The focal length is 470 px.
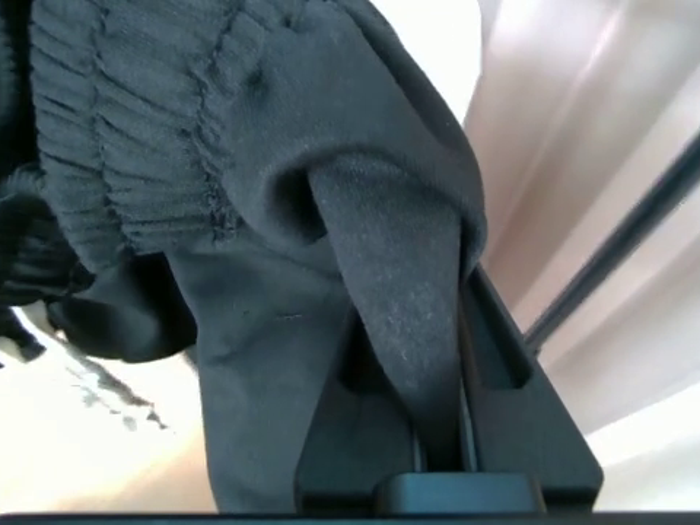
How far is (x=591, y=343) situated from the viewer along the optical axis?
0.73 meters

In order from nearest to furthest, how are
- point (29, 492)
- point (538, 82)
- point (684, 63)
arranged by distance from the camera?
point (684, 63) < point (538, 82) < point (29, 492)

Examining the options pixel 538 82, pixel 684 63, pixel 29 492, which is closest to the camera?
pixel 684 63

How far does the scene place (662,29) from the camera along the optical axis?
0.39 meters

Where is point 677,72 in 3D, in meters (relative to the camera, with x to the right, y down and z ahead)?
(0.279, -0.163, 0.379)

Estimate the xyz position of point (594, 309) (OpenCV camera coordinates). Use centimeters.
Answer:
(37.4, 7.3, 69.4)

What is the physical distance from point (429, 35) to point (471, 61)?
2.08 inches

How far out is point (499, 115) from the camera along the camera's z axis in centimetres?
57.0

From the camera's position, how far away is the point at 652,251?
556mm

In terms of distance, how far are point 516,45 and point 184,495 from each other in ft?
3.63

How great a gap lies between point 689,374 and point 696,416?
0.09 metres

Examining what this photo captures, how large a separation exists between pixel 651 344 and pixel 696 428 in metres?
0.14

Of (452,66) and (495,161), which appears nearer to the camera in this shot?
(452,66)

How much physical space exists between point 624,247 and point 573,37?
0.28 metres

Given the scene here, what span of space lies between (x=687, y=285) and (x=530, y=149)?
0.829 ft

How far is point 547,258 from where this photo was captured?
0.59 m

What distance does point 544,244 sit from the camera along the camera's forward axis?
60.1 cm

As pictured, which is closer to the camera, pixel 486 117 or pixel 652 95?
pixel 652 95

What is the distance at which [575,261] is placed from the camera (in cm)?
57.4

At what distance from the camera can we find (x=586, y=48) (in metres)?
0.48

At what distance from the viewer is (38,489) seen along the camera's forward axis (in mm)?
1066

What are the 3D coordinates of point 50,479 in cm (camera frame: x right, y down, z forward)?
(-66.8, 48.5, 108.2)

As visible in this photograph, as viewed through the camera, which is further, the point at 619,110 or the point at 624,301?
the point at 624,301
